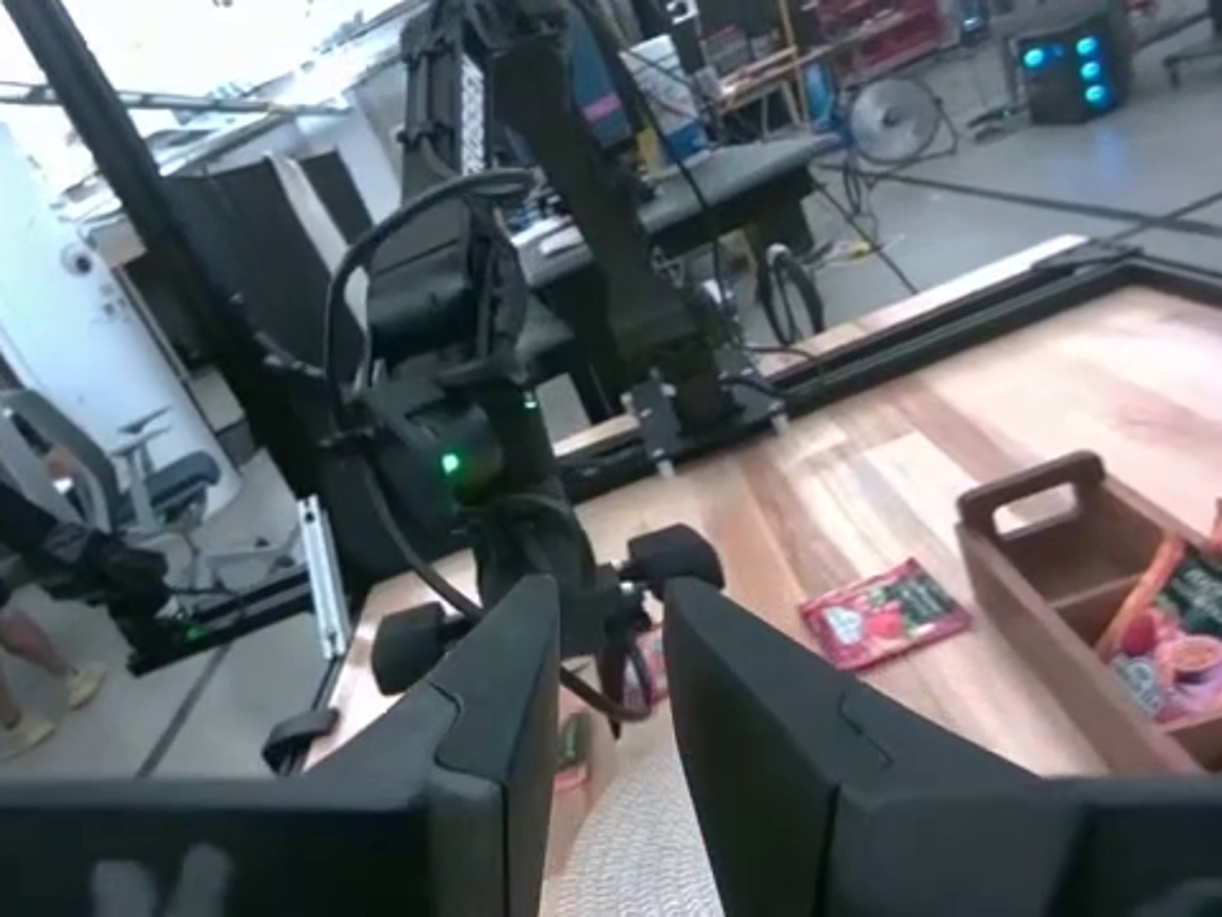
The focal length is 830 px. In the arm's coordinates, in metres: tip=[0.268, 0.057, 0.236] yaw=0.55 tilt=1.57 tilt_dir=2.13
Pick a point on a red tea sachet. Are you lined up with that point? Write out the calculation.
Red tea sachet: at (1200, 625)
Spot straight below the gripper: below the image
Error right in the image ≈ 0.180 m
Error up in the image ≈ 0.170 m
Image right, in the arm's axes = (cos(yaw), sin(yaw)) = (cos(0.55), sin(0.55)) = (0.853, 0.523)
Image up, in the arm's axes = (-sin(yaw), cos(yaw)) = (-0.523, 0.853)
Move = error right × image right + error up × image up = 0.180 × (0.853, 0.523) + 0.170 × (-0.523, 0.853) = (0.065, 0.239) m
Goal = tip + move = (0.268, 0.057) + (0.065, 0.239) = (0.333, 0.296) m
Distance to move = √(0.065² + 0.239²) = 0.248 m
Lined up (within 0.02 m)? 0.248 ≥ 0.02, so no
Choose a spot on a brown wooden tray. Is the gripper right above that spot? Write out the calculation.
Brown wooden tray: at (1057, 569)
Spot straight below the gripper: below the image
Error right in the image ≈ 0.186 m
Error up in the image ≈ 0.280 m
Image right, in the arm's axes = (cos(yaw), sin(yaw)) = (cos(0.55), sin(0.55)) = (0.853, 0.523)
Image up, in the arm's axes = (-sin(yaw), cos(yaw)) = (-0.523, 0.853)
Move = error right × image right + error up × image up = 0.186 × (0.853, 0.523) + 0.280 × (-0.523, 0.853) = (0.012, 0.336) m
Goal = tip + move = (0.268, 0.057) + (0.012, 0.336) = (0.280, 0.393) m
Distance to move = √(0.012² + 0.336²) = 0.336 m
Lined up (within 0.02 m)? 0.336 ≥ 0.02, so no
